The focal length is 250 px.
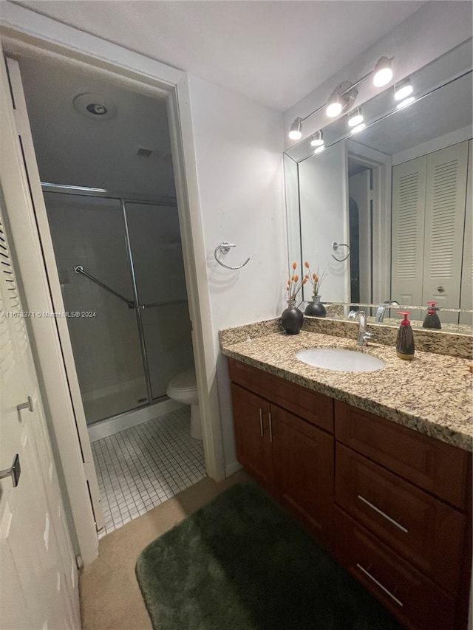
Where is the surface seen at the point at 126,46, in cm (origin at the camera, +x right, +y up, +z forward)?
(-45, 109, 102)

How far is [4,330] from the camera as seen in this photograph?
25.4 inches

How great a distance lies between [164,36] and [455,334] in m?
1.65

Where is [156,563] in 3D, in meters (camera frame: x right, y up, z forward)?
(-0.34, -1.06, 1.07)

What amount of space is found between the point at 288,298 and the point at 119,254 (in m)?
1.65

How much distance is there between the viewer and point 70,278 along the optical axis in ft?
7.09

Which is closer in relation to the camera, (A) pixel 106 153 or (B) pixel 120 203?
(A) pixel 106 153

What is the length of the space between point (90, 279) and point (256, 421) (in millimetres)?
1901

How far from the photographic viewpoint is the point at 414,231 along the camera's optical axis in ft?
3.67

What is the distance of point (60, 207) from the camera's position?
2.09 m

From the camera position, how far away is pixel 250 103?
1396mm

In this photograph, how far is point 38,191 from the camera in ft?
3.26

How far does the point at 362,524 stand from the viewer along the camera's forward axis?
85 cm

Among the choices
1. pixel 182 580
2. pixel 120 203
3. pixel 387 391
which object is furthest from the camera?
pixel 120 203

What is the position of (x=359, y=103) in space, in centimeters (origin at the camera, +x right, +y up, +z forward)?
(58, 100, 118)

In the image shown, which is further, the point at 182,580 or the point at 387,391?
the point at 182,580

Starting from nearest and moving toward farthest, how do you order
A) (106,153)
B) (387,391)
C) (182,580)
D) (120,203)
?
(387,391)
(182,580)
(106,153)
(120,203)

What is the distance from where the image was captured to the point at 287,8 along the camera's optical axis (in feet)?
2.99

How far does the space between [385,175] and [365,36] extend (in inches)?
21.4

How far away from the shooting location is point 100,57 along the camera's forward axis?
3.22 feet

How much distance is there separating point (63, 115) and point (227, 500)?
7.33 feet

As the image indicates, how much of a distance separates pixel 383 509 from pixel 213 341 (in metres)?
0.95
